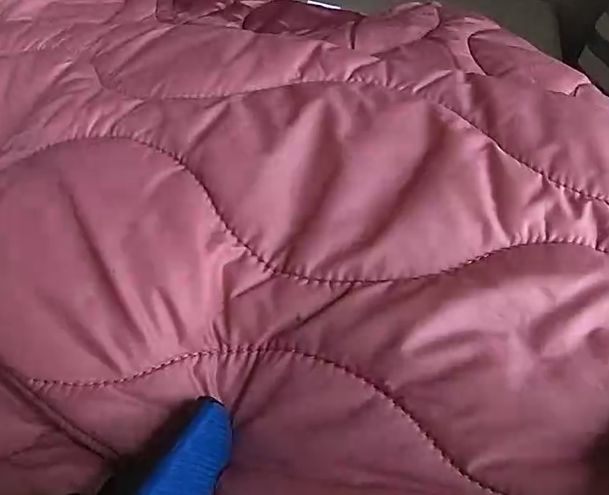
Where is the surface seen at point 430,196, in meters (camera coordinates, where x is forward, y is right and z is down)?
(0.128, 0.032, -0.013)

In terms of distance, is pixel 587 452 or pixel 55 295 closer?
pixel 587 452

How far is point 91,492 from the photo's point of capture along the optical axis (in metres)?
0.096

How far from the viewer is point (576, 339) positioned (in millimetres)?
101

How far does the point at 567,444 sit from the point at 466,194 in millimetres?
69

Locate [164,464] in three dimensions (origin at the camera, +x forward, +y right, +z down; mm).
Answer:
(87, -29, 40)

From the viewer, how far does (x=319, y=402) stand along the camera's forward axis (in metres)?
0.105

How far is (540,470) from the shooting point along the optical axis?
0.281 feet

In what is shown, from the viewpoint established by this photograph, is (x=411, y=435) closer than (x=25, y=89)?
Yes

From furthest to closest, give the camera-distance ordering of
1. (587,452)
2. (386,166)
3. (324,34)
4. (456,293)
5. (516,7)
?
1. (516,7)
2. (324,34)
3. (386,166)
4. (456,293)
5. (587,452)

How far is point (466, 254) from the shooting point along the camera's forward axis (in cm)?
11.7

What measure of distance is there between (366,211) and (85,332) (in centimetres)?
7.9

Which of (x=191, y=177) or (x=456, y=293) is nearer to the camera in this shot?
(x=456, y=293)

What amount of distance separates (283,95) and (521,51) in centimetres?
13.7

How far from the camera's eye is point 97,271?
12.3 cm

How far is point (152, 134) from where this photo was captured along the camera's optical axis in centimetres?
14.8

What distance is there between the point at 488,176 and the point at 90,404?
0.395 ft

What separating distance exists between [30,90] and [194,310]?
127 mm

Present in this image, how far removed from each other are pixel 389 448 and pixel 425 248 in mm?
48

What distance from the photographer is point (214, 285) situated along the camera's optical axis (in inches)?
4.84

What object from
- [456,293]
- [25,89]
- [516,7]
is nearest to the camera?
[456,293]

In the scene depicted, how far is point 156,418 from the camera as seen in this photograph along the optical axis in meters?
0.108

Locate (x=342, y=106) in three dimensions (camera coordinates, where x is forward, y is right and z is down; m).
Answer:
(0.152, 0.010, -0.043)
